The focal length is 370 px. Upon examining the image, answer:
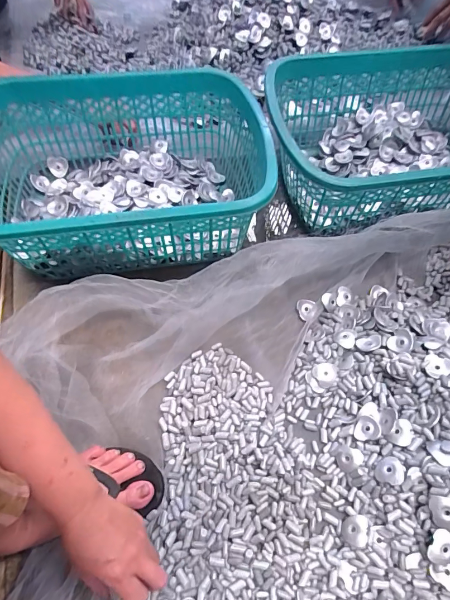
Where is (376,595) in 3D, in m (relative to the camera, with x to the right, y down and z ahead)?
(0.173, 0.339, 0.363)

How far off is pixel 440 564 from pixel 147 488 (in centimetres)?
34.9

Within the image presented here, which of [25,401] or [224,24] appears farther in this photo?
[224,24]

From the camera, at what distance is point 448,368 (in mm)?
470

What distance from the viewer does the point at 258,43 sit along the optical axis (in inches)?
34.85

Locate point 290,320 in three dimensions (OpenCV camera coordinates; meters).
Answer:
(0.109, 0.039, 0.601)

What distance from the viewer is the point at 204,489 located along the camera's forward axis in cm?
44.2

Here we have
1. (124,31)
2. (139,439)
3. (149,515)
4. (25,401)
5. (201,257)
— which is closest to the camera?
(25,401)

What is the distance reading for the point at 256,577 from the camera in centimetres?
39.4

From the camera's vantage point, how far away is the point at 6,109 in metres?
0.687

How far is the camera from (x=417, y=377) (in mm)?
475

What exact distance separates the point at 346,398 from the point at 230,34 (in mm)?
849

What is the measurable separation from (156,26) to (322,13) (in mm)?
447

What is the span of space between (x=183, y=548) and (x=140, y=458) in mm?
123

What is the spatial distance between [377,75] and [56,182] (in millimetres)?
642

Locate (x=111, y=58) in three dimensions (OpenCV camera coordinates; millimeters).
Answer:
(-270, -571, 1021)

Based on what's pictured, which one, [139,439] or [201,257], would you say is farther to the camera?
[201,257]

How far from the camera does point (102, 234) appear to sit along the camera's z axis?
0.550m

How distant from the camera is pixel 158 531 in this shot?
0.418m

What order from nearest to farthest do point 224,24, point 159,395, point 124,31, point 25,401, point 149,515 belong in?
point 25,401 < point 149,515 < point 159,395 < point 224,24 < point 124,31

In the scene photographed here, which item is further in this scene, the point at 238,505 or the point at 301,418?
the point at 301,418

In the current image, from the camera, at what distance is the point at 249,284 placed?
22.51 inches

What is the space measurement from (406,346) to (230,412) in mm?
269
